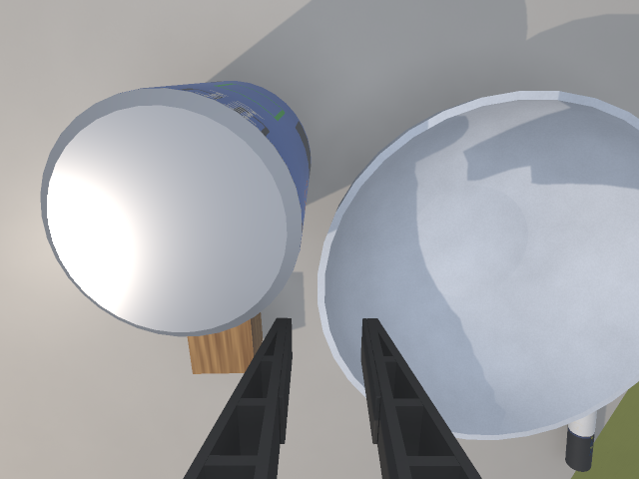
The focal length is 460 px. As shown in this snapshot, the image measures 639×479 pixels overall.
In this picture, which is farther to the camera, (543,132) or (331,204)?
(331,204)

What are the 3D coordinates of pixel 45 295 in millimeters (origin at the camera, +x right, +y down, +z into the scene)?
(-154, 32, 257)

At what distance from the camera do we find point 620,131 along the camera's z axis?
0.177 m

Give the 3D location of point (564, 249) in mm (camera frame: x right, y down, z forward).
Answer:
(126, 5, 235)

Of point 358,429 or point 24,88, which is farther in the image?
point 358,429

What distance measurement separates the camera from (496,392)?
9.19 inches

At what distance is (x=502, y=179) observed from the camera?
0.227 metres

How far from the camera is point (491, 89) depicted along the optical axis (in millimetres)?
218

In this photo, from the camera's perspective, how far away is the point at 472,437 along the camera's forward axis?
0.215 metres

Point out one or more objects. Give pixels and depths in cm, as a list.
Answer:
- cube (226, 348): 23.1 cm
- can (179, 204): 12.4 cm
- bowl (496, 260): 24.4 cm
- battery (580, 443): 27.4 cm

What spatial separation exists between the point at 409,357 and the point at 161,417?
0.529 ft

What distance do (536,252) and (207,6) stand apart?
20.3 centimetres

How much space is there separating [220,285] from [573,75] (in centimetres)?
19.3

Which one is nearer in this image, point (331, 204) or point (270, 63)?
point (270, 63)

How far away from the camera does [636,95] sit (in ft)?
0.716

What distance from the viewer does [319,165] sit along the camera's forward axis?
9.09 inches

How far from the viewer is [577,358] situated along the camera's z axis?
227mm

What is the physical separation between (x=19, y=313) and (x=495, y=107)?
0.271 m
